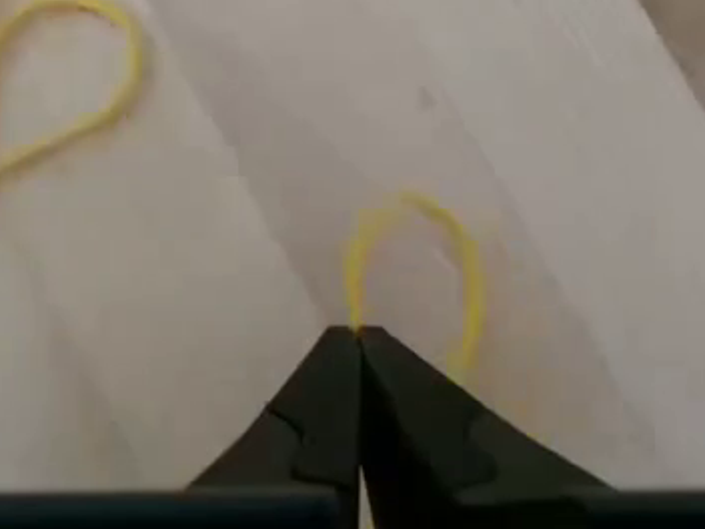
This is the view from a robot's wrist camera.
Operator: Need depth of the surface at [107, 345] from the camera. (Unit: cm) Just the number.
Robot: 13.1
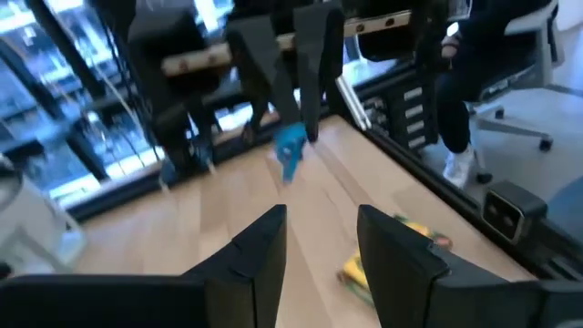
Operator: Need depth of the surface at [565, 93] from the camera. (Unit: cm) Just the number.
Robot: 174.6
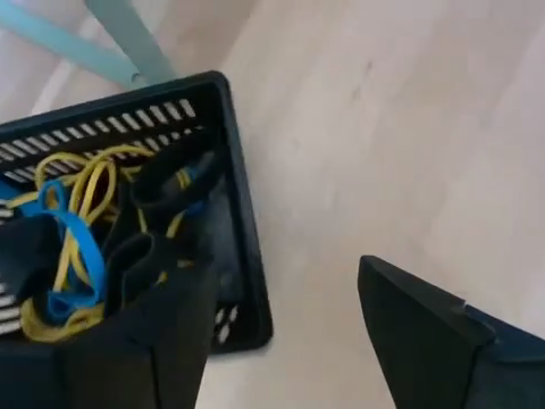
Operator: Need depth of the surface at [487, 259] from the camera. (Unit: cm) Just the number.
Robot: 18.2
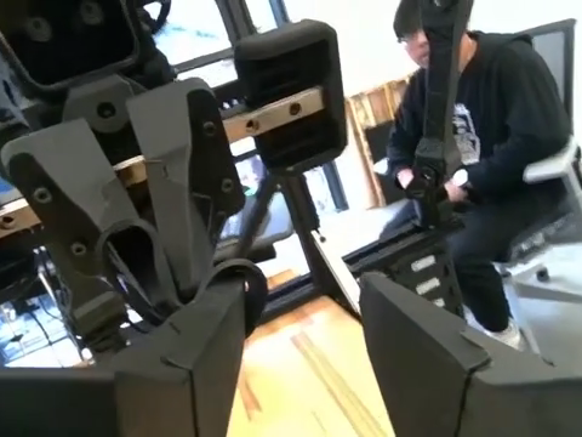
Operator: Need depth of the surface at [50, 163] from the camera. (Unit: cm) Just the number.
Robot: 11.8
